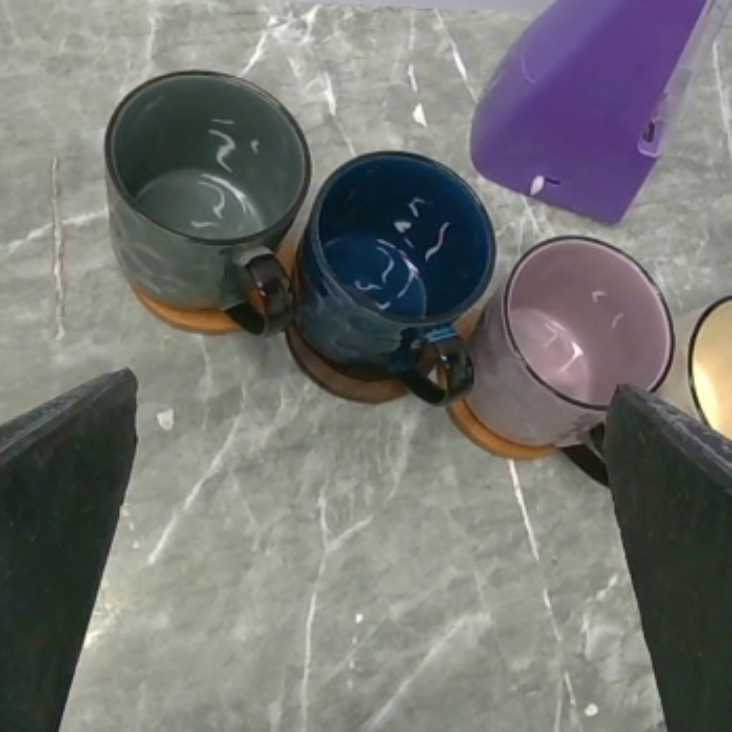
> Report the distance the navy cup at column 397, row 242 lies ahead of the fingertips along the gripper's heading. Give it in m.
0.224 m.
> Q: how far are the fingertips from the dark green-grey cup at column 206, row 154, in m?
0.300 m.
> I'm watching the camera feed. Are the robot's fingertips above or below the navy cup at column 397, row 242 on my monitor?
Below.
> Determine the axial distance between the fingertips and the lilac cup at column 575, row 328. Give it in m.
0.195 m.
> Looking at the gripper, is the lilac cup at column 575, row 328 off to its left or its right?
Right.
